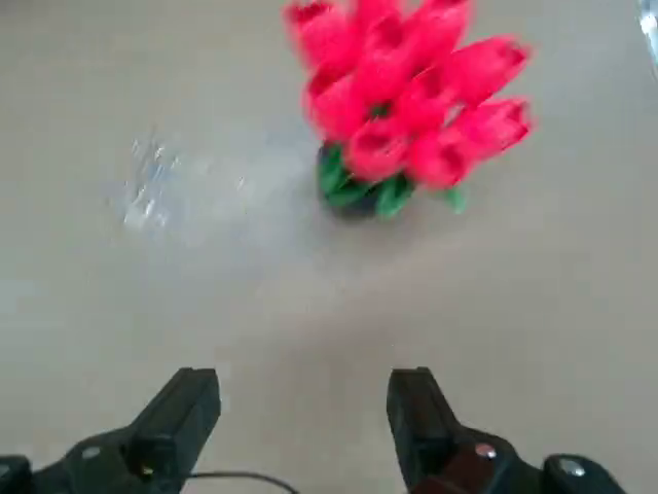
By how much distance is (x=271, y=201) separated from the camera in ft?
1.77

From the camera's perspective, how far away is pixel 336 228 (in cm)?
54.5

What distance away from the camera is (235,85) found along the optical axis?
0.53m

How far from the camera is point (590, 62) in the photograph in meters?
0.56

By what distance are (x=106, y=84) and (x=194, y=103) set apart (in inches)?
4.66

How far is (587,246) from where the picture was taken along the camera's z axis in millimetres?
567

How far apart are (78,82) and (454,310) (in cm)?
59.4

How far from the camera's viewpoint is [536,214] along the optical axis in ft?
1.84

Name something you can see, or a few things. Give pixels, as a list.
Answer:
- tulip (406, 89)

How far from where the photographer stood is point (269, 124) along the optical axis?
53.5cm

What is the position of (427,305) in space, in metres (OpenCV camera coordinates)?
(0.133, 0.075, 0.557)

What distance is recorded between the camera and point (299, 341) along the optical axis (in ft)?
1.80

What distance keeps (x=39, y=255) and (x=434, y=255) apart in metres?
0.53

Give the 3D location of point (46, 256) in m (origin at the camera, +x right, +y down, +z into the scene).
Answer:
(-0.381, 0.007, 0.526)

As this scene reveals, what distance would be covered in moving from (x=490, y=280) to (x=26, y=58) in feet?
2.27
